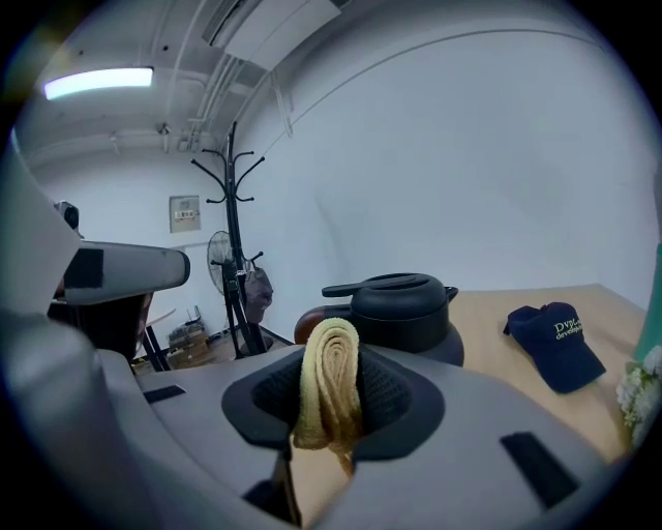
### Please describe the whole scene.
A grey gripper holds a folded, pale yellow cloth above a light wooden table, with a dark lidded pot or kettle behind it and a navy cap to the right. In the background is a plain white room with a black coat stand, a fan and a bright ceiling light. Some white flowers are partly in view at the right edge.

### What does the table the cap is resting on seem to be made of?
It seems to be made of light-coloured wood or a wood-look board.

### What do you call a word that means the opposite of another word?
An antonym

### In three-dimensional space, how far apart are the surface at [320, 252] and the point near [329, 388]?
3.7 ft

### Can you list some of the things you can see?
There is a dark lidded pot or kettle, a cap, some white flowers, a coat rack, a fan and the robot's gripper holding a cloth.

